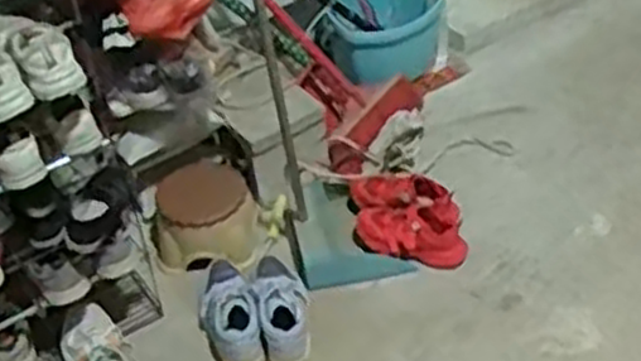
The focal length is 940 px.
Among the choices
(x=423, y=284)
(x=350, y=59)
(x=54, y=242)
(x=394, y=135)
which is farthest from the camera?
(x=350, y=59)

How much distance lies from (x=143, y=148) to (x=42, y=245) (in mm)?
401

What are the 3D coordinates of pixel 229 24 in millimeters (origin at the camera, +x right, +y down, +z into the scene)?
(-213, -362, 2183)

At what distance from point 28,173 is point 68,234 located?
0.506 feet

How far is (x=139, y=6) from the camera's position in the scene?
1803 mm

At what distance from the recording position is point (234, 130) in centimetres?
212.9

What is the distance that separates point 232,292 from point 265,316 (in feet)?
0.390

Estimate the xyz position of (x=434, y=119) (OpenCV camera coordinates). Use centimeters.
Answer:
(27.7, -14.9, 227.3)

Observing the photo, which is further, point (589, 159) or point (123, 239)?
point (589, 159)

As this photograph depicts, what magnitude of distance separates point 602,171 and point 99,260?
1.125 m

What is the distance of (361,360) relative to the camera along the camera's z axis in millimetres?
1794

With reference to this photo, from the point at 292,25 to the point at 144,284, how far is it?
2.398ft

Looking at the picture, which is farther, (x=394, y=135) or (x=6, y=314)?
(x=394, y=135)

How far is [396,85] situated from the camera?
7.534 ft

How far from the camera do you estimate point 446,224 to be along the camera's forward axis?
1.946 m

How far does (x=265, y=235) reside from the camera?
2.088 meters

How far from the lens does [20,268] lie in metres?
1.717

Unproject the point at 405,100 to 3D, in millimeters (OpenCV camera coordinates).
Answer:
(207, -195, 2280)

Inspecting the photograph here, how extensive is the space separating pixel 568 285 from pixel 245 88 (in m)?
0.870

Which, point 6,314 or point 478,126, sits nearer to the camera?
point 6,314

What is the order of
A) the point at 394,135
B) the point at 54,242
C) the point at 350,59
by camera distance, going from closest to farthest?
the point at 54,242 < the point at 394,135 < the point at 350,59

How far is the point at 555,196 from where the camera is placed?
2081mm

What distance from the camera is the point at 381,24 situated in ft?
7.949
